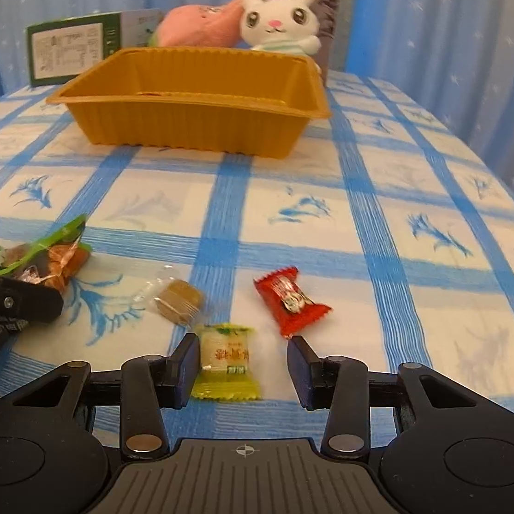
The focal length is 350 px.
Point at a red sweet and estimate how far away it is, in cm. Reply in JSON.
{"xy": [287, 303], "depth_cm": 17.9}
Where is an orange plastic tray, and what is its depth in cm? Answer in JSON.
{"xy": [172, 103], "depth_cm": 27.9}
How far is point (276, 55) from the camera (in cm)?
40.3
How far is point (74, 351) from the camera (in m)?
0.164
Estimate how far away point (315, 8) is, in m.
0.459
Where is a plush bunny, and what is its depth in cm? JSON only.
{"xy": [274, 26], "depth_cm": 43.7}
